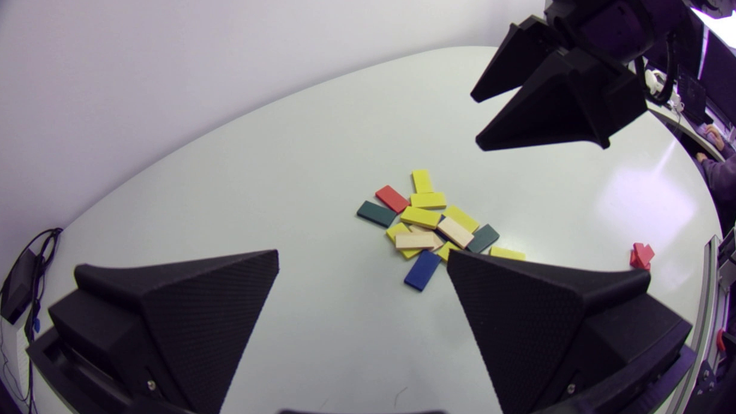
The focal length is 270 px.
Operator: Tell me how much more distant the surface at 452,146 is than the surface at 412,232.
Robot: By about 9.3 cm.
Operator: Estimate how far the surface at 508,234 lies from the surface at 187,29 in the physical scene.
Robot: I get 61.8 cm.
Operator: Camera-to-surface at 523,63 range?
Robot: 17.7 cm, roughly.
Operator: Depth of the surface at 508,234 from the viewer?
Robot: Roughly 28.6 cm.
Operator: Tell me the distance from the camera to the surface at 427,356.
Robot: Depth: 21.3 cm.
